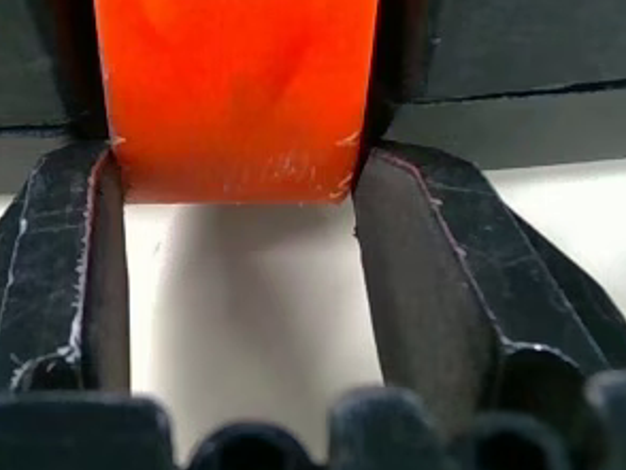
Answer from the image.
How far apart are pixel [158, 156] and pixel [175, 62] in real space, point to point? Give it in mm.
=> 15
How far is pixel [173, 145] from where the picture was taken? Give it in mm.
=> 92
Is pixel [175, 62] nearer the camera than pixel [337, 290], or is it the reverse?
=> pixel [175, 62]
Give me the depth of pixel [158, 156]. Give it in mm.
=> 93
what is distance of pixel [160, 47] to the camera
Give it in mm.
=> 81
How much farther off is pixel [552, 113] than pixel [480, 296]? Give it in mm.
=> 30
